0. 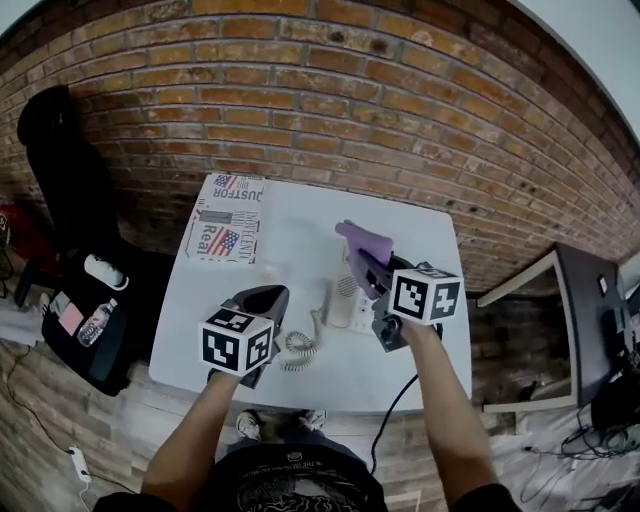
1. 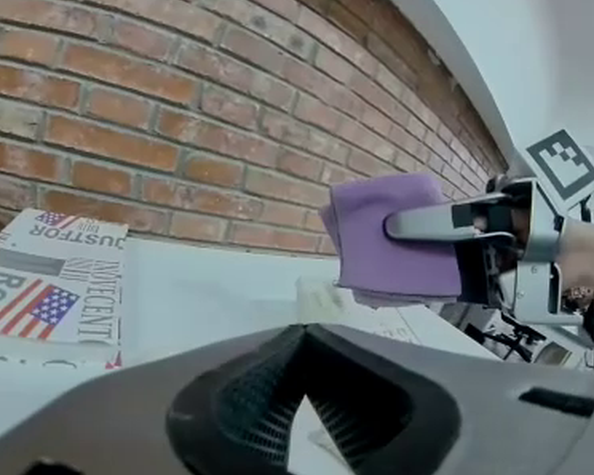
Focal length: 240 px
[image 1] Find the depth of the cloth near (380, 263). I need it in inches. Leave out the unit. 8.6
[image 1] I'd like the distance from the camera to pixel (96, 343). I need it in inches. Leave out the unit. 6.3
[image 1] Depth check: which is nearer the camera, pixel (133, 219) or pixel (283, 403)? pixel (283, 403)
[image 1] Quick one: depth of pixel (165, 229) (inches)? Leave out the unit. 16.8
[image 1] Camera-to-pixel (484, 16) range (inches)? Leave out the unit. 17.3
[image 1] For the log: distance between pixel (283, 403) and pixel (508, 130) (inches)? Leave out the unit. 48.9
